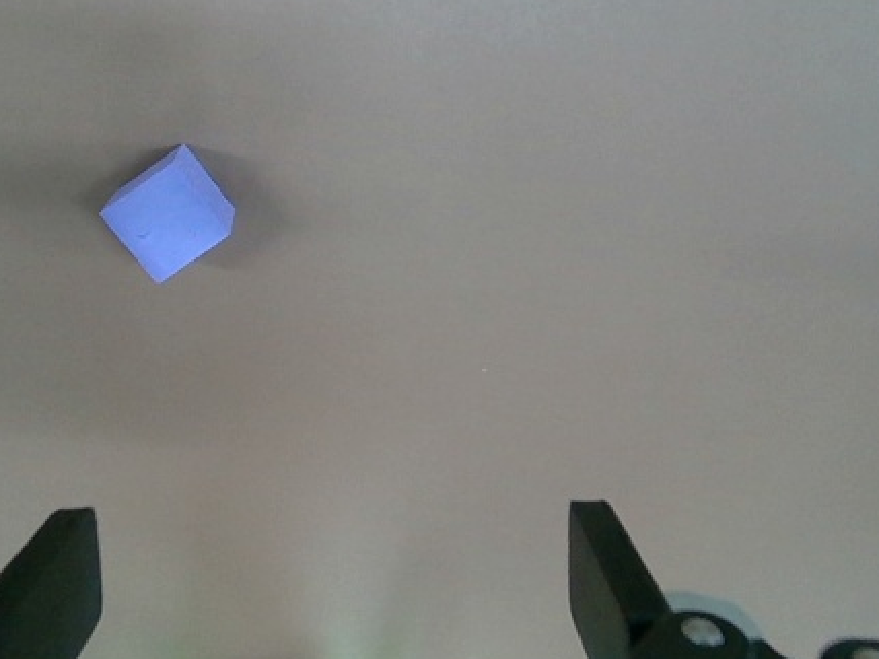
[request] How far to the side of the end effector does the blue block lie?
[reply] left by 0.127 m
[request] Tell me the along-axis distance from the gripper's tips to the blue block.
[reply] 0.357 m
